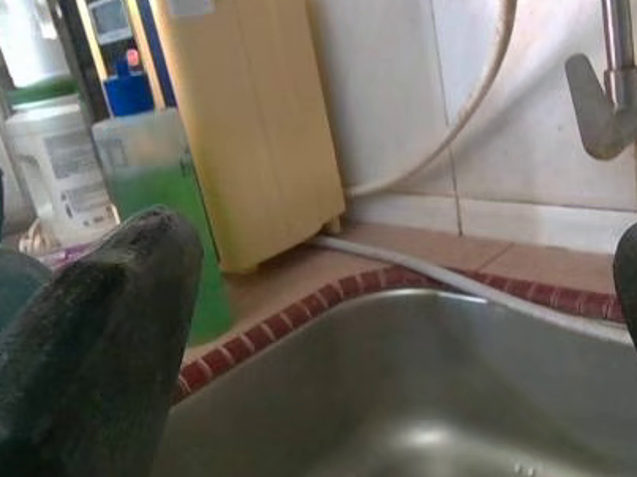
Q: how far pixel (x=139, y=57) from pixel (x=309, y=139)
(a) 9.8 cm
(b) 27.9 cm
(c) 16.6 cm
(d) 5.8 cm
A: c
Q: Which object lies further away from the lens, pixel (x=590, y=87) or pixel (x=54, y=220)?
(a) pixel (x=54, y=220)
(b) pixel (x=590, y=87)
A: a
Q: Tell me the distance from the camera to pixel (x=599, y=120).
(a) 38.2 cm
(b) 19.8 cm
A: a
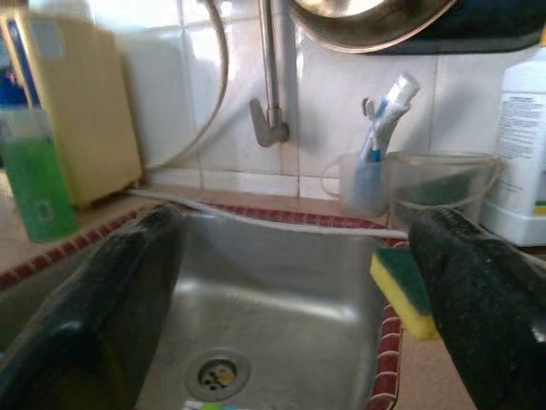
Q: how far the round drain at (x=217, y=374) from pixel (x=175, y=220)
(a) 20.3 cm
(b) 42.2 cm
A: b
Q: Which object lies further away from the lens, pixel (x=304, y=388) or pixel (x=175, y=220)?
(a) pixel (x=304, y=388)
(b) pixel (x=175, y=220)
A: a
Q: Tell me the distance from the camera to the round drain at (x=217, y=374).
(a) 44.4 cm
(b) 81.1 cm
(c) 24.3 cm
A: a
